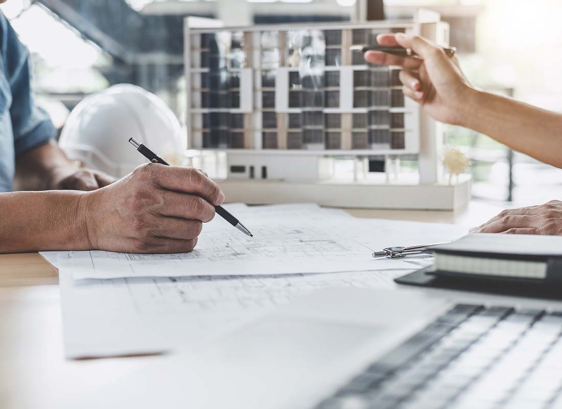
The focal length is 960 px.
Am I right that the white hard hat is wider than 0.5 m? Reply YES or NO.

NO

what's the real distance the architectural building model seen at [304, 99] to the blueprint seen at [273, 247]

0.43 m

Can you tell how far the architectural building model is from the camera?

1.36 m

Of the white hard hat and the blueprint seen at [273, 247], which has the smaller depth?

the blueprint

